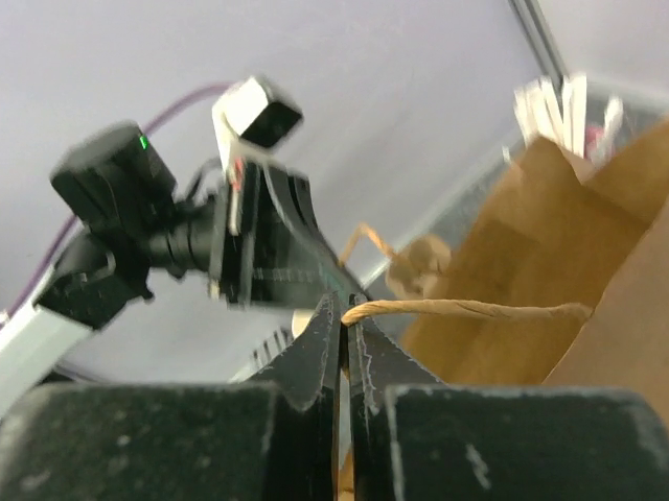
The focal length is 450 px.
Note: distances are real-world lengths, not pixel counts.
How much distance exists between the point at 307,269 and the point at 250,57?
48.7 centimetres

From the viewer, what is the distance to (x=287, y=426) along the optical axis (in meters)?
0.041

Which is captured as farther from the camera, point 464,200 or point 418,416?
point 464,200

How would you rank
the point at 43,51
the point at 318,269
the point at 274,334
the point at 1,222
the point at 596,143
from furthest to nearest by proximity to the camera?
the point at 274,334 → the point at 1,222 → the point at 43,51 → the point at 596,143 → the point at 318,269

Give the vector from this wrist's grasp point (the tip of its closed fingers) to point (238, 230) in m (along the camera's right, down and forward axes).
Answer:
(-0.066, -0.031, 0.147)

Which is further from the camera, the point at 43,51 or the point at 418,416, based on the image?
the point at 43,51

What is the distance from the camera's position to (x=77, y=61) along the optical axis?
60.6 cm

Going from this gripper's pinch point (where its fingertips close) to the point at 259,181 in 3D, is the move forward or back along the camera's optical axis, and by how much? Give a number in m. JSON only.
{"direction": "forward", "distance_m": 0.155}

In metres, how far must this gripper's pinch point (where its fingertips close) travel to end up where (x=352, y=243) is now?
0.720

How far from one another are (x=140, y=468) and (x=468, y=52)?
849 millimetres

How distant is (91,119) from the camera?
0.645m

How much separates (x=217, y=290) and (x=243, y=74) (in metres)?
0.482

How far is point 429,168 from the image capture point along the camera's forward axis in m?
0.854

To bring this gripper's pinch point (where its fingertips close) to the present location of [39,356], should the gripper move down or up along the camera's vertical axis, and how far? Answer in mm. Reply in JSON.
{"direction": "down", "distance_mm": 77}

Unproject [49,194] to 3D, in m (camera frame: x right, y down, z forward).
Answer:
(-0.419, -0.083, 0.676)

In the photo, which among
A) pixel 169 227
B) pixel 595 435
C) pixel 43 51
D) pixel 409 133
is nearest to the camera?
pixel 595 435

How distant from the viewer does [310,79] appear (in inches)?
27.87

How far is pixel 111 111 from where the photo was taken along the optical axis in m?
0.647

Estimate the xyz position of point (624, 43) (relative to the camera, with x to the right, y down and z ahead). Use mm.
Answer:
(426, -305, 643)

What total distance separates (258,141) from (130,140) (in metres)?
0.090

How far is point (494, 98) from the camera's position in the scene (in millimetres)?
821

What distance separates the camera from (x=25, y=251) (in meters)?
0.707

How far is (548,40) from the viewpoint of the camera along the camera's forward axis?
77.4 centimetres

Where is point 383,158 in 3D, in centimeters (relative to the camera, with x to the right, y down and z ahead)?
(8.9, -16.7, 81.4)

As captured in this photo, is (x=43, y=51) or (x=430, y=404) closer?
(x=430, y=404)

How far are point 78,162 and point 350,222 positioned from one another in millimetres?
584

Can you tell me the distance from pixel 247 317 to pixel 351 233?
26.7 centimetres
